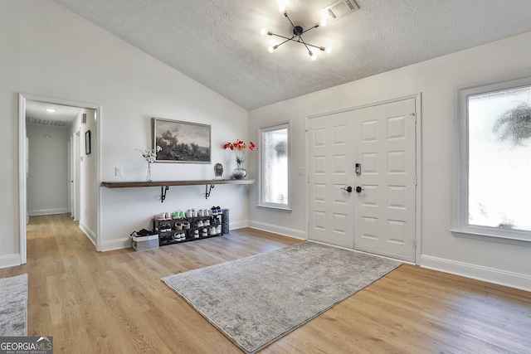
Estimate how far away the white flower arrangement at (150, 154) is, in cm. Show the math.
Edges: (137, 151), (161, 147)
Actual span ≈ 37.8 cm
Apparent span = √((161 − 137)² + (151 − 147)²) = 24 px
Focal length ≈ 260 px
Depth = focal length × actual span ÷ apparent span = 260 × 37.8 ÷ 24 = 409.5 cm
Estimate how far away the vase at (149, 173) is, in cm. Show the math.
Edges: (149, 163), (148, 181)
Actual span ≈ 28.9 cm
Apparent span = √((149 − 148)² + (181 − 163)²) = 18 px
Depth = focal length × actual span ÷ apparent span = 260 × 28.9 ÷ 18 = 417.4 cm
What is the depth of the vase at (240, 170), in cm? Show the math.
Edges: (239, 158), (239, 179)
Actual span ≈ 41.5 cm
Apparent span = 179 − 158 = 21 px
Depth = focal length × actual span ÷ apparent span = 260 × 41.5 ÷ 21 = 513.8 cm
